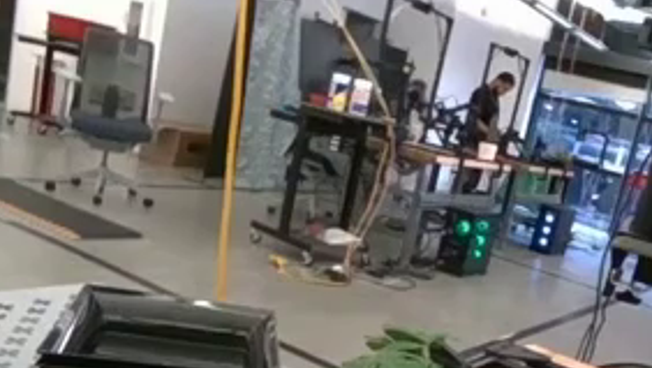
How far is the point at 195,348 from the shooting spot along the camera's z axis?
256mm

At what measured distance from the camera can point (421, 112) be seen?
495.5 cm

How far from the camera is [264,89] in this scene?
17.318ft

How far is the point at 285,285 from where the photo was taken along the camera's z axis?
13.479 ft

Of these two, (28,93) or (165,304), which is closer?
(165,304)

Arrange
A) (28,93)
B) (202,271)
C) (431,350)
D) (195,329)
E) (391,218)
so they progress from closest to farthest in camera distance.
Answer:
(195,329) < (431,350) < (202,271) < (391,218) < (28,93)

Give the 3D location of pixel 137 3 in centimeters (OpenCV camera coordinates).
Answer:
(-121.1, -118.1, 553.4)

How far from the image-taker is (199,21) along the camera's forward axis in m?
5.69

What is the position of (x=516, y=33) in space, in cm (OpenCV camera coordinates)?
(131.6, -103.7, 516.3)

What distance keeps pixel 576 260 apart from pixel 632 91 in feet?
4.03

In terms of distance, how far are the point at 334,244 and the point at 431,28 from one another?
1.70m

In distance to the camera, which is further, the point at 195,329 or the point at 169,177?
the point at 169,177

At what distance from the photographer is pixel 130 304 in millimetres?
266

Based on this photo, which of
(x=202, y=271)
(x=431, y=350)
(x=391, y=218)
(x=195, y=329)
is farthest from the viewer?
(x=391, y=218)

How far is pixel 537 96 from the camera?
5098mm

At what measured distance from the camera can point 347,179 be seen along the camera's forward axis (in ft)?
16.09

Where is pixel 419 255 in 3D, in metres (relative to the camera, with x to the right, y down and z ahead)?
(0.650, 0.493, 5.154)

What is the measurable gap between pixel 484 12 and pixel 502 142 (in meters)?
0.90

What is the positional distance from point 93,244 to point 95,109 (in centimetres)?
107.2

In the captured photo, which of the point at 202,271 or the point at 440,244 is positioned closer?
the point at 202,271

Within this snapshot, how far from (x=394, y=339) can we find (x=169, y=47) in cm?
536.0

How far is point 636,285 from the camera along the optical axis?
1.21 meters

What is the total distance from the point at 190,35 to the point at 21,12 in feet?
3.60
